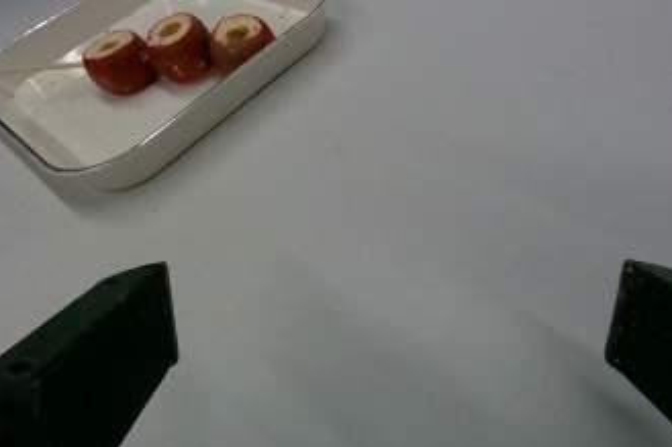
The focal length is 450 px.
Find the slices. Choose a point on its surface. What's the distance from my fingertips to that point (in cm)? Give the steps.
Where the fingertips would meet: pixel (383, 270), depth ≈ 11.2 cm
Slices: pixel (176, 41), depth ≈ 19.8 cm
Ahead = object depth − fingertip depth = 19.8 − 11.2 = 8.6 cm
Right of the fingertips ≈ -8.6 cm
Down from the fingertips ≈ -9.8 cm
Distance = √(ahead² + right² + down²) = √(8.6² + (-8.6)² + (-9.8)²) = 15.6 cm
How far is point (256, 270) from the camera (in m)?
0.143
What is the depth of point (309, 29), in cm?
19.6
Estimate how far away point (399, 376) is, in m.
0.114
